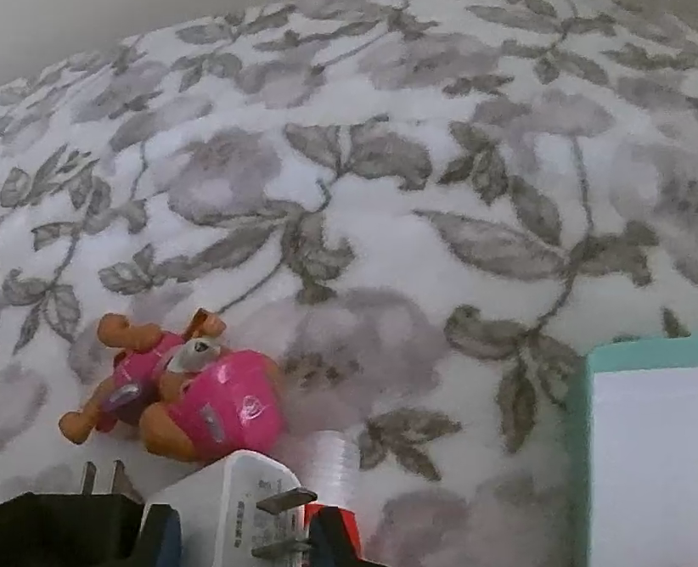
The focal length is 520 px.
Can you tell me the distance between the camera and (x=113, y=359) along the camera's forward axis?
0.190 meters

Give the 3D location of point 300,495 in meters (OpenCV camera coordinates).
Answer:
(-0.011, 0.051, 0.118)

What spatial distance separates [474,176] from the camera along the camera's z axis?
207 millimetres

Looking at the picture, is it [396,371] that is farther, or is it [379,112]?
[379,112]

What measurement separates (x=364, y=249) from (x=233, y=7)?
29.2cm

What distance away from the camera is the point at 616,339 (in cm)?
15.9

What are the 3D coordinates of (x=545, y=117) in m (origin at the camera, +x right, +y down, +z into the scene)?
(0.093, -0.079, 0.224)

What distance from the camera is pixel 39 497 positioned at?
0.119 m

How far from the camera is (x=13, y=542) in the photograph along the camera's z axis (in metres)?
0.098

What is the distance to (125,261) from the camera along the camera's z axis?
21.7cm

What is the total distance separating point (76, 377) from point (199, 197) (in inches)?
3.77

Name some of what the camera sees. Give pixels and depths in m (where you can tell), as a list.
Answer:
- white charger (237, 548): 0.105 m
- teal tray (580, 479)
- pink toy dog (186, 397): 0.136 m

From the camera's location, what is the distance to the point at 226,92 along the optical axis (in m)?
0.284

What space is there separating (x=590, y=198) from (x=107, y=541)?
208 millimetres

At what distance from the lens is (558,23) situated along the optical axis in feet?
0.898

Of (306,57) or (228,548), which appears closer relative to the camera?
(228,548)

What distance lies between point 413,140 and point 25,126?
0.999 feet

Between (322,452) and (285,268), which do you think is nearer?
(322,452)
